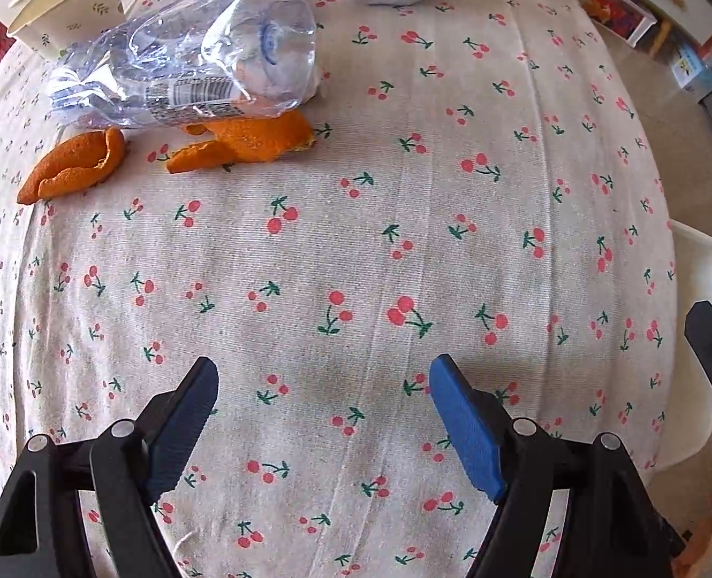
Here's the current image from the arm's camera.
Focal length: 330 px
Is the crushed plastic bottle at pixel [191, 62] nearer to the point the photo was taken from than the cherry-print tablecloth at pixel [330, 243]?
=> Yes.
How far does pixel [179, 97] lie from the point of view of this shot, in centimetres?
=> 9.0
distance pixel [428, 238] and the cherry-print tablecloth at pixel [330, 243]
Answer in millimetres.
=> 40
